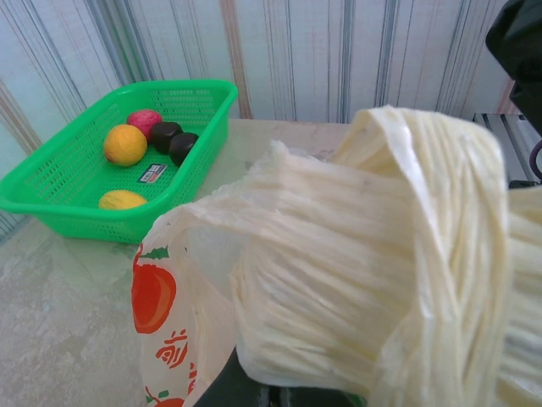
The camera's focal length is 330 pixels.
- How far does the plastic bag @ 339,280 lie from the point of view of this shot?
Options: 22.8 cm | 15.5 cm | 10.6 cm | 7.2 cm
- 7.2 cm
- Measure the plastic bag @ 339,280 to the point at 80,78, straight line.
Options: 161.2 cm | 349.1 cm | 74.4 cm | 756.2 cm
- 74.4 cm
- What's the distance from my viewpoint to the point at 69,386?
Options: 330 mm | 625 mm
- 330 mm
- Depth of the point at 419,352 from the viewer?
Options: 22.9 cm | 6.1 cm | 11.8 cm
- 6.1 cm
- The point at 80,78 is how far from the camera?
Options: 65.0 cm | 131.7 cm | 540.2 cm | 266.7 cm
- 65.0 cm
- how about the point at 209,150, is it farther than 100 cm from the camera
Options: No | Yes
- No
